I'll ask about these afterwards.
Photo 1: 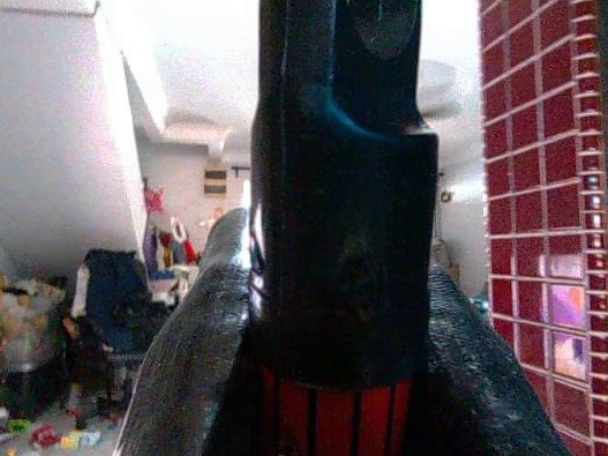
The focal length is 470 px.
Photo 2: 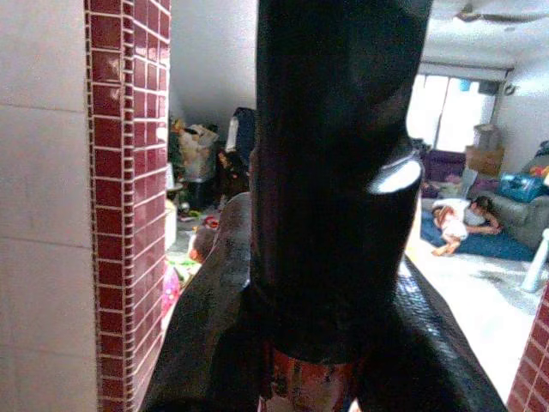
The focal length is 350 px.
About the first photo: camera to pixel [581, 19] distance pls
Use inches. 19.2 inches
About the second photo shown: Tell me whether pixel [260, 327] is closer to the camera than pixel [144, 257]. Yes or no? Yes
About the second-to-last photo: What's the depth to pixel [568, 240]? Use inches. 20.0 inches
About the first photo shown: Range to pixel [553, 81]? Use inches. 20.8 inches
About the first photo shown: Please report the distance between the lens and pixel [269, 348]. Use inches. 2.4 inches
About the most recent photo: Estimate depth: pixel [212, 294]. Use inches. 2.3 inches
